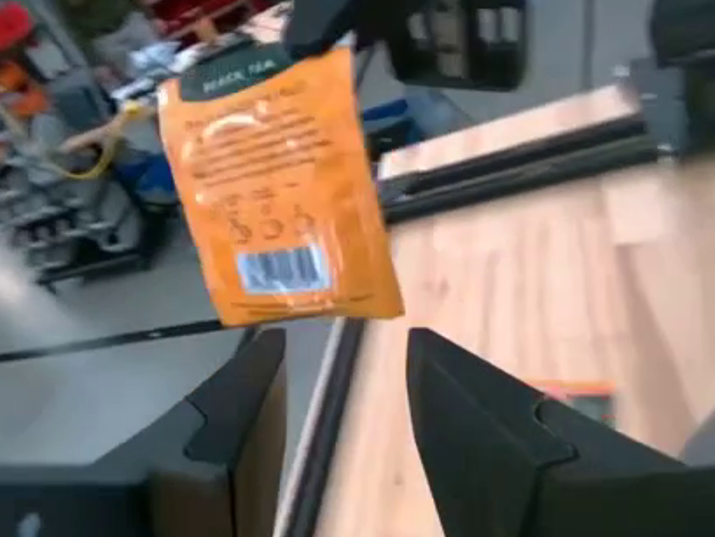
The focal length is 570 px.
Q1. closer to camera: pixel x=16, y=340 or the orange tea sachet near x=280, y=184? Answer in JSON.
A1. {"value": "orange tea sachet near x=280, y=184"}

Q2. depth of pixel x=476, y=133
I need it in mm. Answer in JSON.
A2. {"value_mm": 804}

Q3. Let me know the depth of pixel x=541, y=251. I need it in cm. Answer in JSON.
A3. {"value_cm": 59.0}

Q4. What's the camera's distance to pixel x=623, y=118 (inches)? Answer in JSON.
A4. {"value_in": 26.0}

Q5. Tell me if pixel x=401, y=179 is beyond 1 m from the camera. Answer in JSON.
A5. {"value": false}

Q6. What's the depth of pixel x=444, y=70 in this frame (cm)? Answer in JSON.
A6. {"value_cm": 23.2}

